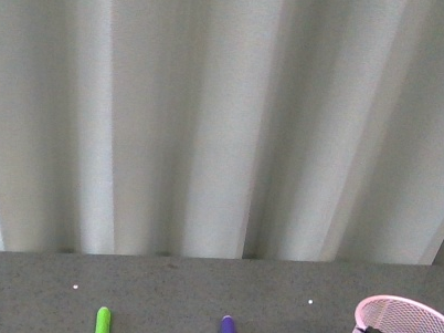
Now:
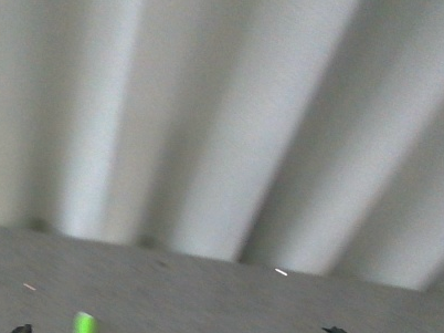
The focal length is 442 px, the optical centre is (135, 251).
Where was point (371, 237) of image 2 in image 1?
[368, 219]
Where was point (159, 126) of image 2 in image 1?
[149, 147]
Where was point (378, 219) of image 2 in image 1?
[369, 201]
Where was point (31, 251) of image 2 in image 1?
[57, 268]
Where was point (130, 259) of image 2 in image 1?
[144, 265]
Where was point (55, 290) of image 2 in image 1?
[78, 294]
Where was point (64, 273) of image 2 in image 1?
[86, 281]
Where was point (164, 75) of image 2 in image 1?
[143, 104]
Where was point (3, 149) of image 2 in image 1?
[26, 187]
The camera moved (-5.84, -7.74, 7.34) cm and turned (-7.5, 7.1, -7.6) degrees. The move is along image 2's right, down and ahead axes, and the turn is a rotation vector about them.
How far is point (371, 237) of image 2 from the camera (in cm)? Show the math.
Match in image 1: (368, 219)
Lens distortion: small
With the camera's turn undone = (368, 219) rotated by (7.5, -7.1, 7.6) degrees = (310, 190)
Parallax in x = 310 - 371 = -61 px
Pixels from centre = 310 - 135 = 175 px
Depth = (focal length * move right - pixels from centre * move ahead) / parallax = (442 * (-5.84) - 175 * 7.34) / (-61) = (-2581.28 - 1284.5) / (-61) = -3865.78 / (-61) = 63.4 cm
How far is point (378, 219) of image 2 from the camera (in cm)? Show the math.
Match in image 1: (369, 201)
Lens distortion: small
With the camera's turn undone = (369, 201) rotated by (7.5, -7.1, 7.6) degrees = (315, 173)
Parallax in x = 315 - 378 = -63 px
Pixels from centre = 315 - 135 = 180 px
Depth = (focal length * move right - pixels from centre * move ahead) / parallax = (442 * (-5.84) - 180 * 7.34) / (-63) = (-2581.28 - 1321.2) / (-63) = -3902.48 / (-63) = 61.9 cm
